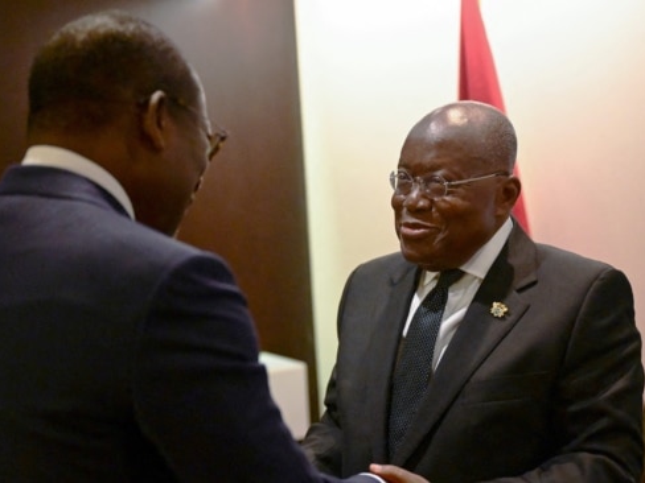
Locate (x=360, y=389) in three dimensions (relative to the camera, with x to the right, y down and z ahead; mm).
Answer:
(83, 327, 2003)

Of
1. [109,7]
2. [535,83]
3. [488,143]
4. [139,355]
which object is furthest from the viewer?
[109,7]

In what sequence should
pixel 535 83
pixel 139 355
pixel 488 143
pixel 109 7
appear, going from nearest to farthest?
1. pixel 139 355
2. pixel 488 143
3. pixel 535 83
4. pixel 109 7

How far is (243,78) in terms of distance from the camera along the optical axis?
14.3 feet

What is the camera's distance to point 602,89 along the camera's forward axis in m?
3.26

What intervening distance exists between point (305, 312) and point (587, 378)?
114 inches

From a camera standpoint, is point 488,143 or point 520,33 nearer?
point 488,143

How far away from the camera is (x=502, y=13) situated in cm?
368

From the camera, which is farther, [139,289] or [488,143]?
[488,143]

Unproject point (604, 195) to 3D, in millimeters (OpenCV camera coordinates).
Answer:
(1021, -165, 3274)

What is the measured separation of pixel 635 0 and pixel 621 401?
184cm

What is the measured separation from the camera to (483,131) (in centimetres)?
202

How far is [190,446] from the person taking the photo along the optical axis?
3.53 ft

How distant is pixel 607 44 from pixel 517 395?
1.86 m

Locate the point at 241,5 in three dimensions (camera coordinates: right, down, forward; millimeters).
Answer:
(-388, -1128, 4360)

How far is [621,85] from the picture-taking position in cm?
318

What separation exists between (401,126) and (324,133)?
0.48 m

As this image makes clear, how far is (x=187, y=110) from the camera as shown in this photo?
4.01ft

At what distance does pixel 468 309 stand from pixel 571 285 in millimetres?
219

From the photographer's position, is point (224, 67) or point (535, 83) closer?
point (535, 83)

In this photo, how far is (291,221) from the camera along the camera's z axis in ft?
14.9

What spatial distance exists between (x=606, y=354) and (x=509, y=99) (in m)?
2.04

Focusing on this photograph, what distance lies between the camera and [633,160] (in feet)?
10.3
